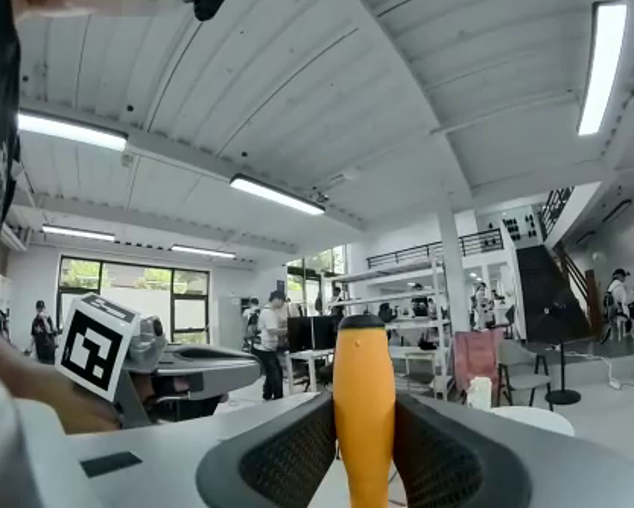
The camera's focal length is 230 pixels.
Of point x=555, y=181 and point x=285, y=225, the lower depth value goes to point x=555, y=181.
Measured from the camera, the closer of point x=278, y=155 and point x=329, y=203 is point x=278, y=155.
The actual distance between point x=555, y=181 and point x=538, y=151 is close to 0.6 metres.
